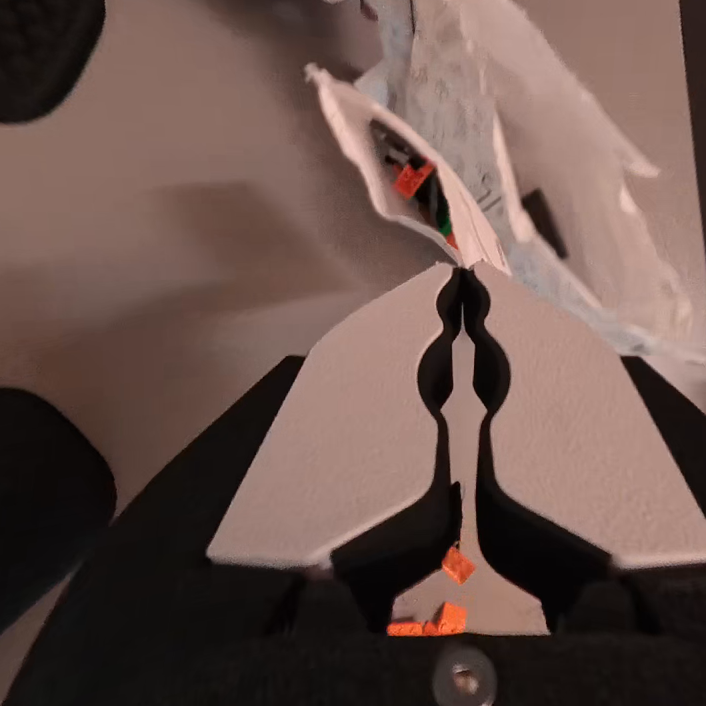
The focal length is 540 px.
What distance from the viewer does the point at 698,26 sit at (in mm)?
356

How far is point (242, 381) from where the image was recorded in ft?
1.292

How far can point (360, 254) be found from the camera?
385 mm

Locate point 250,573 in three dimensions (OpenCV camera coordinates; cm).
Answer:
(-1.1, 2.5, 6.9)

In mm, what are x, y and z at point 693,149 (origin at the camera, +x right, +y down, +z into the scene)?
(265, -160, 361)

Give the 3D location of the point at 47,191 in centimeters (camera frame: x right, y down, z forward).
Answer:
(-19.4, -11.1, 39.9)

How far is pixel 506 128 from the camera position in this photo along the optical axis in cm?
22.6

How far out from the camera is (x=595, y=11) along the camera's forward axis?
14.28 inches

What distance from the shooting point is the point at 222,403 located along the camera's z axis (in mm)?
395

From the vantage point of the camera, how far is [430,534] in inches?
2.88

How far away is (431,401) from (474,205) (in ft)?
0.491

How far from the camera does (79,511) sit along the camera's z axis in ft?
1.263

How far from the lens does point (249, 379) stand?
0.393 metres
